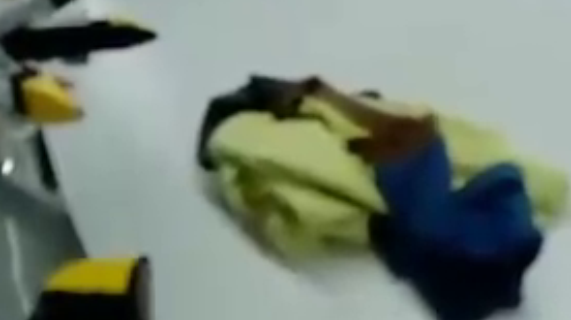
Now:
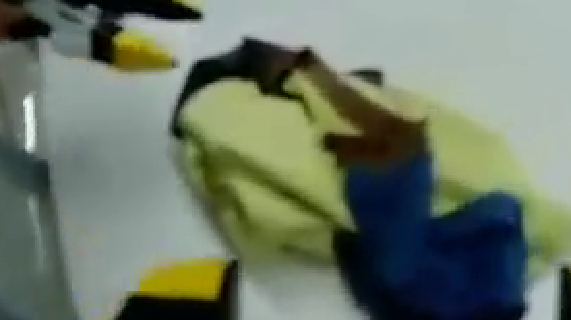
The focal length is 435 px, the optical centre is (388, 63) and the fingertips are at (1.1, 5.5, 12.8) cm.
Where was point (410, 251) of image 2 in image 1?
[436, 221]
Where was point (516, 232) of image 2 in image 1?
[519, 191]
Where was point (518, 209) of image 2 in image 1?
[518, 173]
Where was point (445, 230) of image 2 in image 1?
[463, 197]
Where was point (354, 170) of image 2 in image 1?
[380, 164]
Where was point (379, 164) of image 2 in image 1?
[398, 155]
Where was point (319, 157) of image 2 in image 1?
[349, 159]
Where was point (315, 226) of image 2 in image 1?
[352, 215]
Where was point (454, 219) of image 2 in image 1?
[469, 188]
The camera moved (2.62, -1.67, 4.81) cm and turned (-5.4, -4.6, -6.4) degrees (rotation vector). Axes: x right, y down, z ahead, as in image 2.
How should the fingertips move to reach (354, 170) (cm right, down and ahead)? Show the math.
Match in image 1: (380, 164)
Lens distortion: small
Corrected for the turn = (380, 164) rotated by (5.4, 4.6, 6.4) degrees = (406, 122)
Shift in x = 406 - 354 = 52 px
Pixels from centre = 406 - 388 = 18 px
Depth = (focal length * move right - pixels from centre * move ahead) / shift = (435 * 2.62 - 18 * 4.81) / 52 = (1139.7 - 86.58) / 52 = 1053.12 / 52 = 20.3 cm
Right of the camera = (x - centre x) * depth / focal length = (354 - 388) * 20.3 / 435 = -1.6 cm
Down from the camera = (y - centre y) * depth / focal length = (170 - 63) * 20.3 / 435 = 5.0 cm
Offset = (right, down, depth) - fingertips = (-1.6, 5.0, 20.3) - (1.1, 5.5, 12.8) = (-2.7, -0.5, 7.5) cm
Would the fingertips close on that exact spot? no
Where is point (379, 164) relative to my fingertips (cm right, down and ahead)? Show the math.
Match in image 1: (398, 155)
Lens distortion: small
Corrected for the turn = (398, 155) rotated by (5.4, 4.6, 6.4) degrees = (425, 116)
Shift in y = 116 - 164 = -48 px
Pixels from centre = 116 - 63 = 53 px
Depth = (focal length * move down - pixels from centre * move ahead) / shift = (435 * (-1.67) - 53 * 4.81) / (-48) = (-726.45 - 254.93) / (-48) = -981.38 / (-48) = 20.4 cm
Right of the camera = (x - centre x) * depth / focal length = (379 - 388) * 20.4 / 435 = -0.4 cm
Down from the camera = (y - centre y) * depth / focal length = (164 - 63) * 20.4 / 435 = 4.7 cm
Offset = (right, down, depth) - fingertips = (-0.4, 4.7, 20.4) - (1.1, 5.5, 12.8) = (-1.5, -0.8, 7.6) cm
Would the fingertips close on that exact spot? no
